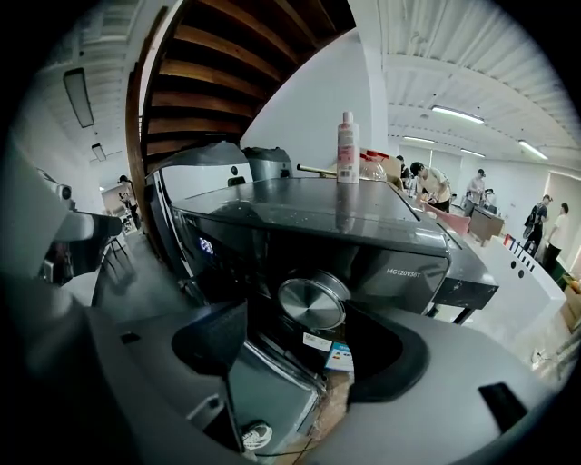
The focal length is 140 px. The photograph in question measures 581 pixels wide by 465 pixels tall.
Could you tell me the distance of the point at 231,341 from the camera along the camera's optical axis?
6.4cm

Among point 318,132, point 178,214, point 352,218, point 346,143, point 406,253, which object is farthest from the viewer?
point 318,132

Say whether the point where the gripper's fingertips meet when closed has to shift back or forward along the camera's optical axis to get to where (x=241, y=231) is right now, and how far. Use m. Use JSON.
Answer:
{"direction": "forward", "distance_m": 0.039}

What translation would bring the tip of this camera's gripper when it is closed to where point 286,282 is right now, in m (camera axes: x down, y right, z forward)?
(-0.011, 0.001, 0.007)

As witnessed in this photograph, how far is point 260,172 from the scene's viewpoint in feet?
3.65

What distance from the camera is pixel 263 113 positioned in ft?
4.39

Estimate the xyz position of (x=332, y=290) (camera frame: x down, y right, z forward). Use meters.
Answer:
(0.043, 0.030, 0.099)

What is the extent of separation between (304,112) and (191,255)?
167.8 centimetres

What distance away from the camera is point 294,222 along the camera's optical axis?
122mm

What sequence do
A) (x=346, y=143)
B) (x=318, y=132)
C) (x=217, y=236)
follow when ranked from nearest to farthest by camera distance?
(x=217, y=236) → (x=346, y=143) → (x=318, y=132)

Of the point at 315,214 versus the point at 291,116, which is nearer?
the point at 315,214

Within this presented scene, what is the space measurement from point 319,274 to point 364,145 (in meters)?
1.55

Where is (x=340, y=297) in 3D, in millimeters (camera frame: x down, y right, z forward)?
(49, 37, 97)

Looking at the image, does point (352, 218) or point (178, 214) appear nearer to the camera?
point (352, 218)

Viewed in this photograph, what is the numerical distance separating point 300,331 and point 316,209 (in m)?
0.15

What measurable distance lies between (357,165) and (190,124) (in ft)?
5.49

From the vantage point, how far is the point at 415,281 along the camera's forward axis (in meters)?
0.08

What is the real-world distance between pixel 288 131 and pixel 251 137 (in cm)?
52.9

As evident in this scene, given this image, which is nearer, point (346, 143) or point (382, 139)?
point (346, 143)

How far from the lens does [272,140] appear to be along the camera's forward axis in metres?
1.46

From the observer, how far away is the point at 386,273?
0.09 meters

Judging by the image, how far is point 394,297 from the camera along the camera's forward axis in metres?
0.09

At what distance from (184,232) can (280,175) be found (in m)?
1.16

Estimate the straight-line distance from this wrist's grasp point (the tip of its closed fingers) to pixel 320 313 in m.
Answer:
0.03

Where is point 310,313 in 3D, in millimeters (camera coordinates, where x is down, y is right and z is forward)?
(71, 15, 112)

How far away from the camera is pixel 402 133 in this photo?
10.145 feet

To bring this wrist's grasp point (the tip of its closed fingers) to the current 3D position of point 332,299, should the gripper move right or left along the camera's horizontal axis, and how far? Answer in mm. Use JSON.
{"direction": "right", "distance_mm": 37}
